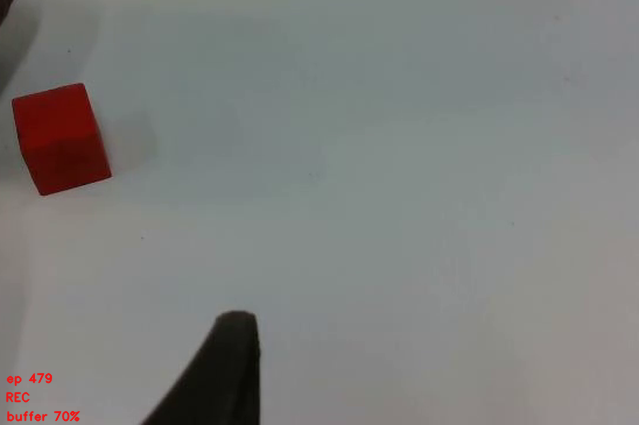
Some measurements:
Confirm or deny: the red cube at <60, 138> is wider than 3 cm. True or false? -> True.
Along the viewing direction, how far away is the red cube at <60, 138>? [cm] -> 45.5 cm.
